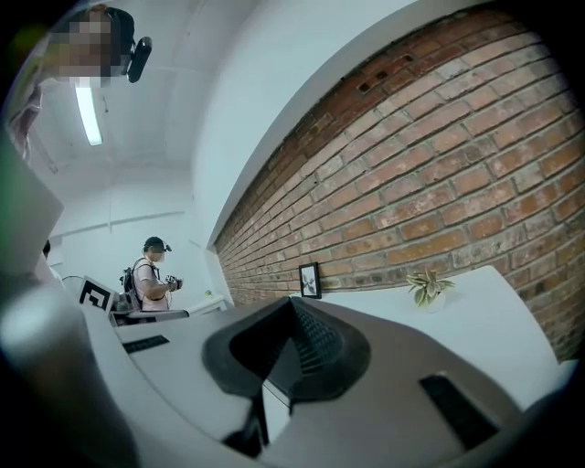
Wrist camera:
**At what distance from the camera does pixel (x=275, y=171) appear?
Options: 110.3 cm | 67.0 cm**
67.0 cm

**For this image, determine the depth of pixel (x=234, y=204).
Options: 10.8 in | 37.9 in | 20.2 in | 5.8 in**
37.9 in

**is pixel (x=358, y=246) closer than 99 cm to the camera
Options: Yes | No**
Yes

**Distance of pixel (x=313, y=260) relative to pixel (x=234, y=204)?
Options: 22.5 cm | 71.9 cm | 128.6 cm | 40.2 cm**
71.9 cm

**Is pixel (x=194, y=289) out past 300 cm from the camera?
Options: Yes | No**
No

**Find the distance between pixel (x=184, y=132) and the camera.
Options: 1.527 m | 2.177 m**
1.527 m

